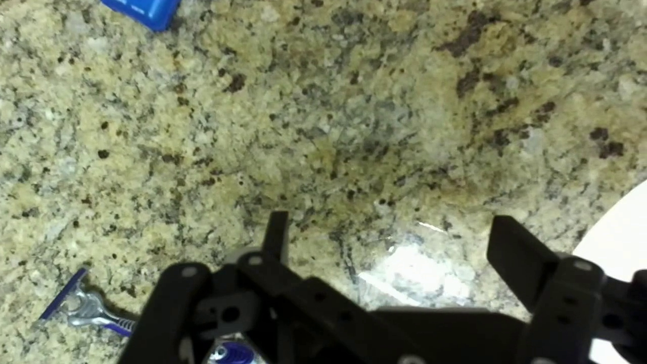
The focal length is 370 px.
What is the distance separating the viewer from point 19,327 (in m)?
0.239

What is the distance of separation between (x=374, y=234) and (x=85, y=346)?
7.78 inches

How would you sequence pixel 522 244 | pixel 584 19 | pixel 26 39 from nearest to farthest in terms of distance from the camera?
pixel 522 244 → pixel 584 19 → pixel 26 39

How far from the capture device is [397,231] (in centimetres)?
21.9

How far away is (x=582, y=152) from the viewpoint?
209 millimetres

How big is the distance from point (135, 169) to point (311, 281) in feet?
0.573

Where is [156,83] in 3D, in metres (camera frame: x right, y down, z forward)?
(-0.100, -0.061, 0.223)

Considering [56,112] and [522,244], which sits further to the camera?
[56,112]

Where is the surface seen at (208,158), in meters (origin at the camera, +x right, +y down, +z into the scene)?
(-0.070, -0.015, 0.224)

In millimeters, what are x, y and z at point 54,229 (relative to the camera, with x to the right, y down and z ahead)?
(-168, 29, 233)

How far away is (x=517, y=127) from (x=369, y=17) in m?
0.105

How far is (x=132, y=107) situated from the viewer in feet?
0.738

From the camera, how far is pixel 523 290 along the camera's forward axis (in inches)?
5.26

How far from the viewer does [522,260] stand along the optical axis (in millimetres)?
134

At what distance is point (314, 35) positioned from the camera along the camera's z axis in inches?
8.50

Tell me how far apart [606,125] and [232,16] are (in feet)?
0.728

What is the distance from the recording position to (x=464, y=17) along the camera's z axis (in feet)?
0.687

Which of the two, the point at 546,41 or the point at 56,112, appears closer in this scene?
the point at 546,41

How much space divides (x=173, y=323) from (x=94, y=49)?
206mm

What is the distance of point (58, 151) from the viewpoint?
23.0 centimetres

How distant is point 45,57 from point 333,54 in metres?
0.175

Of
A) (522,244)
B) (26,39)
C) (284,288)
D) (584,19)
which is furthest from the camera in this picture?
(26,39)

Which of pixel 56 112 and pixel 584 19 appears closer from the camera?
pixel 584 19
